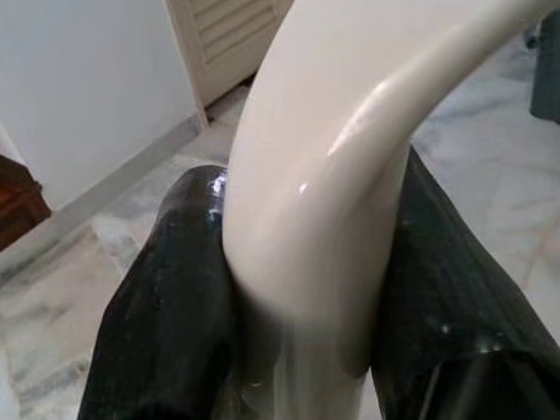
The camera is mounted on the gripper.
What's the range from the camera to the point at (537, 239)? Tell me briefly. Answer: In this image, the depth of the point at (537, 239) is roughly 1.048 m.
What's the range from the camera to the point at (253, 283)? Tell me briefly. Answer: In this image, the depth of the point at (253, 283) is roughly 0.062 m.
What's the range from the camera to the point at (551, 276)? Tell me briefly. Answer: In this image, the depth of the point at (551, 276) is roughly 0.981 m.
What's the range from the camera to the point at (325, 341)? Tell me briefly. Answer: In this image, the depth of the point at (325, 341) is roughly 0.067 m.
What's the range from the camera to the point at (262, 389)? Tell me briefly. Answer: In this image, the depth of the point at (262, 389) is roughly 0.072 m.
